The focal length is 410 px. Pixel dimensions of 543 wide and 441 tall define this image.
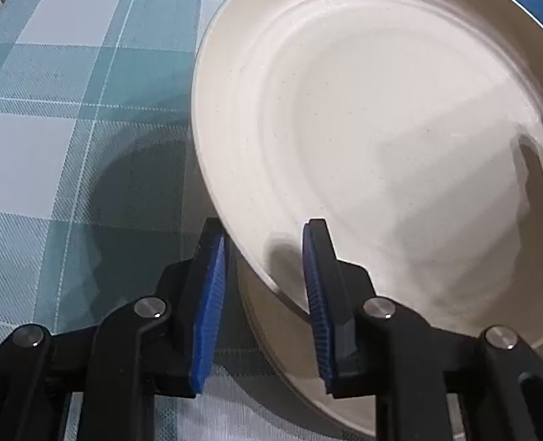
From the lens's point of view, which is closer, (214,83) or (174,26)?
(214,83)

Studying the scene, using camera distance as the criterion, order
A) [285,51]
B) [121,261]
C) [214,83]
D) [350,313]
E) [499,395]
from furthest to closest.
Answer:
1. [121,261]
2. [285,51]
3. [214,83]
4. [350,313]
5. [499,395]

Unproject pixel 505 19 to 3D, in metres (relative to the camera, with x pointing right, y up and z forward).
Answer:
(0.141, 0.110, 0.187)

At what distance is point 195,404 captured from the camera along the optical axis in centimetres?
20.1

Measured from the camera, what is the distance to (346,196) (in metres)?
0.17

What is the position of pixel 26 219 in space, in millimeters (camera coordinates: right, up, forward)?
(-155, -8, 225)

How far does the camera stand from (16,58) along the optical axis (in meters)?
0.28

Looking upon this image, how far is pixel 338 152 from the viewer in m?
0.17

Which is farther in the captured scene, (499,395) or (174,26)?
(174,26)

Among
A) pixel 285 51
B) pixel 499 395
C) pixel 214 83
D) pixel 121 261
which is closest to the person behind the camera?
pixel 499 395

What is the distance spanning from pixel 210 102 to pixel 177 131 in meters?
0.14

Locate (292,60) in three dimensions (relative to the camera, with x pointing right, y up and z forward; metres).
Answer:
(0.010, 0.073, 0.176)

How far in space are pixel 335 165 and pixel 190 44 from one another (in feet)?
0.72

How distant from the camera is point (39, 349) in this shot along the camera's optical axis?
65 mm

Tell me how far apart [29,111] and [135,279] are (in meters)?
0.16

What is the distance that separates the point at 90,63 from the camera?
0.959 feet

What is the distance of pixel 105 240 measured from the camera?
9.17 inches

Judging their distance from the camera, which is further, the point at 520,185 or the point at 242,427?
the point at 242,427

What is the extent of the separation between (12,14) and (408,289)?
1.358 feet

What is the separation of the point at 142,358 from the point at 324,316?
0.04 meters

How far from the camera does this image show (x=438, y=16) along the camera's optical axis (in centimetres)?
19.8

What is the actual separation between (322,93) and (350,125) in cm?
1.9

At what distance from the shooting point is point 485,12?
19.2 cm
